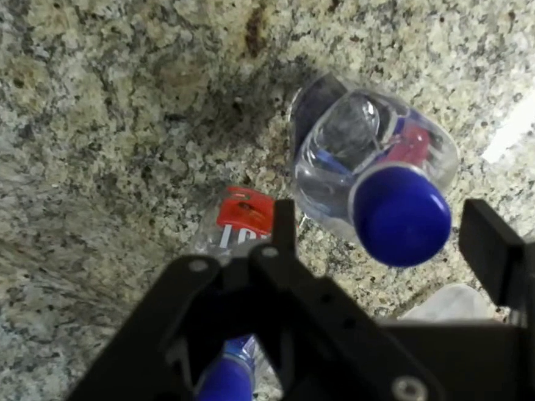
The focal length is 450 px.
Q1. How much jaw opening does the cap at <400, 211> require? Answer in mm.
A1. 29 mm

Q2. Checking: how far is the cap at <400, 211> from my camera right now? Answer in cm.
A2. 14.0 cm

